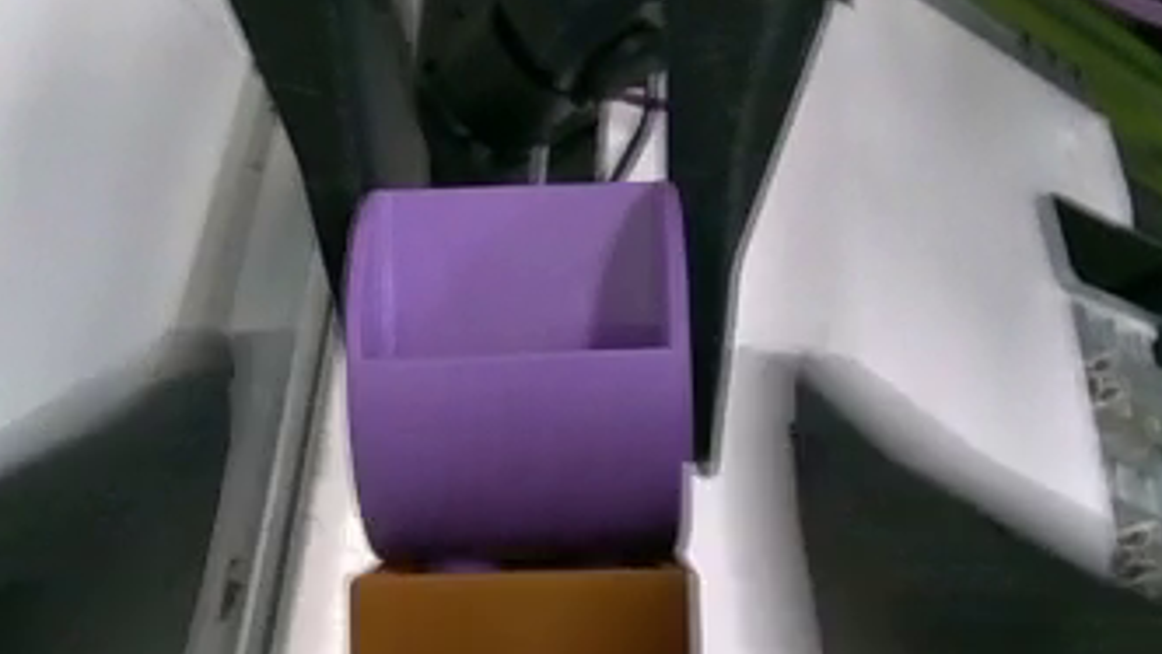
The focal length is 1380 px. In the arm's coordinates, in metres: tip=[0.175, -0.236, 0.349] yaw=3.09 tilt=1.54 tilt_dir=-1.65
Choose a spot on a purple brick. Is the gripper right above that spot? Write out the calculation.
Purple brick: at (519, 361)
Going straight down, the gripper lands at: (500, 375)
Offset right in the picture ≈ -0.008 m
Offset up in the picture ≈ -0.010 m
Picture right, in the arm's axes = (cos(yaw), sin(yaw)) = (cos(3.09), sin(3.09)) = (-0.999, 0.052)
Picture up, in the arm's axes = (-sin(yaw), cos(yaw)) = (-0.052, -0.999)
Move = offset right · picture right + offset up · picture up = -0.008 · (-0.999, 0.052) + (-0.010) · (-0.052, -0.999) = (0.009, 0.010) m
Target = tip + move = (0.175, -0.236) + (0.009, 0.010) = (0.184, -0.226) m
Length of the move = √(0.009² + 0.010²) = 0.013 m
Lined up (within 0.02 m)? 0.013 < 0.02, so yes
